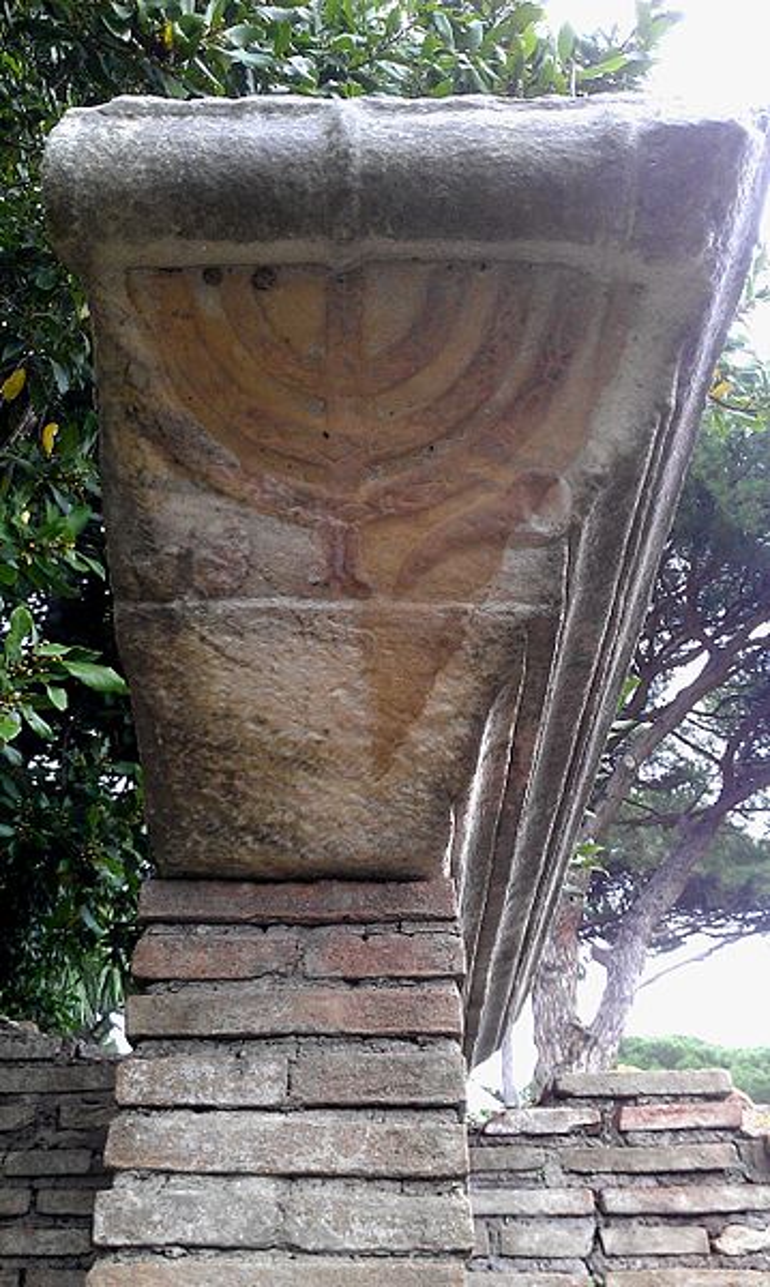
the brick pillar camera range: 2.13 m
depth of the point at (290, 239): 1.90 m
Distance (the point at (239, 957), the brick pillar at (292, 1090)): 0.20 m
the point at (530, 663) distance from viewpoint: 2.16 m
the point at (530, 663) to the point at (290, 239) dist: 0.59 m
